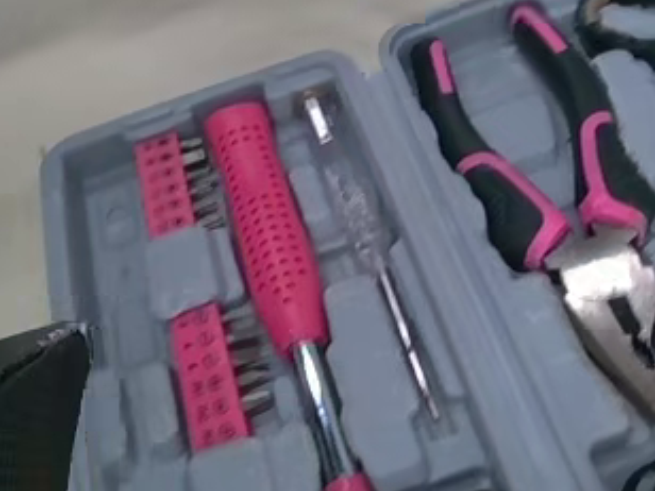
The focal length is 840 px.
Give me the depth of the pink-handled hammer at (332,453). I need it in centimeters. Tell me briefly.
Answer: Maybe 22.0 cm.
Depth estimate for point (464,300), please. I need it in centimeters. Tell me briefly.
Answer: Around 23.6 cm.
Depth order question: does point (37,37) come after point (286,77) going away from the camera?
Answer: yes
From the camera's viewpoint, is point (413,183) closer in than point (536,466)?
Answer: no
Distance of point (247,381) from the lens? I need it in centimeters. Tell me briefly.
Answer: About 23.8 cm.
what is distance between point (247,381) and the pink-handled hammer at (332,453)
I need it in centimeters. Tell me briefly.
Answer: Around 3.4 cm, point to point.
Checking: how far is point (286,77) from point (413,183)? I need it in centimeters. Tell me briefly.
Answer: Best guess: 6.9 cm.
